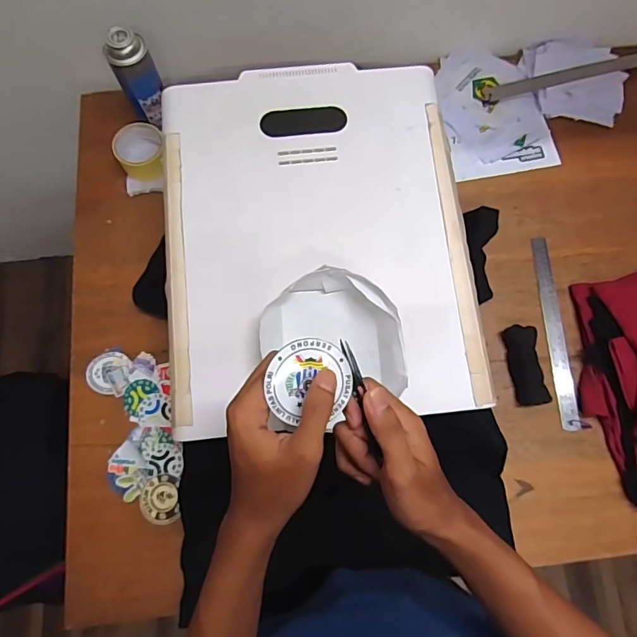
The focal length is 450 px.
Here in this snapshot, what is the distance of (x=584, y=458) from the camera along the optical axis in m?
0.700

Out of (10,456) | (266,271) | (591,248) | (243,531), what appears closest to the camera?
(243,531)

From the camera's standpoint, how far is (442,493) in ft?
1.112

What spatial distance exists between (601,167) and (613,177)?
0.040 m

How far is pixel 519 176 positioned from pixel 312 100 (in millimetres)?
417

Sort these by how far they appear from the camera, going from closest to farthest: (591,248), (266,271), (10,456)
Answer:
1. (266,271)
2. (591,248)
3. (10,456)

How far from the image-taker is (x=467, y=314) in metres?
0.583

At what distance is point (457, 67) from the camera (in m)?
0.850

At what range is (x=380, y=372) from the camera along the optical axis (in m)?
0.550

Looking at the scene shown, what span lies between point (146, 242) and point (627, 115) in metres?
0.907

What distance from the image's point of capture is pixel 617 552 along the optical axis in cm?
66.3

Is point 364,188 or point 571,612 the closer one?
point 571,612

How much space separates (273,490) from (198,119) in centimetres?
52.6

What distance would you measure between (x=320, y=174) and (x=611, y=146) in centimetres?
59.5

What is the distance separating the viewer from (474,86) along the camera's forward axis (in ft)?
2.794

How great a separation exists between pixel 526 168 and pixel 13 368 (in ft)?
5.404

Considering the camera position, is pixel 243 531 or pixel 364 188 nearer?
pixel 243 531

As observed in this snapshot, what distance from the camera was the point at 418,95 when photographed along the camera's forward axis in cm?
64.8

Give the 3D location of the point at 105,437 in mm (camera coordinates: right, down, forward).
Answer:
(-330, 184, 695)

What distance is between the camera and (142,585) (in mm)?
637

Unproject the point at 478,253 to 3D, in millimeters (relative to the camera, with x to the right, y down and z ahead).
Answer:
(272, -111, 768)

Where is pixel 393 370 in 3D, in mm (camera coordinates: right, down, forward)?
(88, 61, 527)

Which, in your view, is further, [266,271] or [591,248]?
[591,248]
